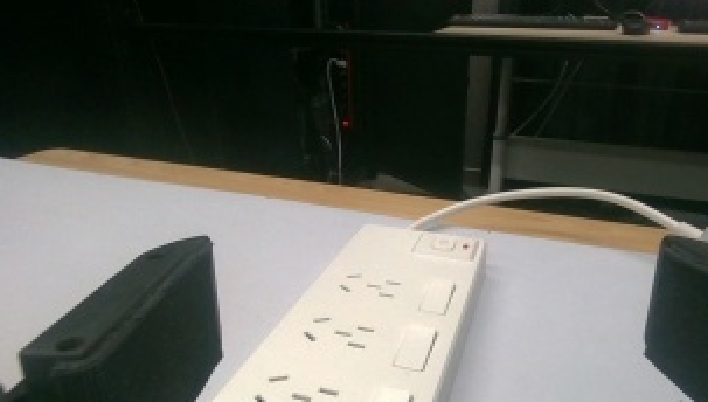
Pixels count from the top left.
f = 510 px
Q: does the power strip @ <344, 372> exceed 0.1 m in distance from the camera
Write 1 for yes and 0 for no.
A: 1
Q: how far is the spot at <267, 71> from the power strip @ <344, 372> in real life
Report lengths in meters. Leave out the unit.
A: 1.55
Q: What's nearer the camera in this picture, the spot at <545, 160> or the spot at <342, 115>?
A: spot at <545, 160>
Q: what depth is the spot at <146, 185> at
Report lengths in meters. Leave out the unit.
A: 0.50
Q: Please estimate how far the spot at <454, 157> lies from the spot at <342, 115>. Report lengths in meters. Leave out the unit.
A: 0.51
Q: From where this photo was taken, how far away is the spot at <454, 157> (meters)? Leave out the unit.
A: 2.05
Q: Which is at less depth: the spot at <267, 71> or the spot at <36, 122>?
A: spot at <36, 122>
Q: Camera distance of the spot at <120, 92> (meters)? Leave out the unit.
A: 1.42
